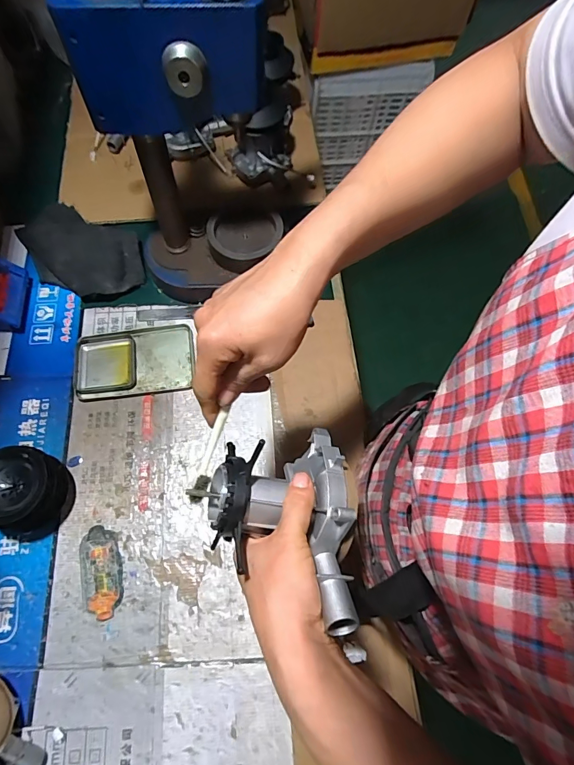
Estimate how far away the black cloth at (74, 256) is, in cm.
70.7
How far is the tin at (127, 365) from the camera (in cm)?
65.7
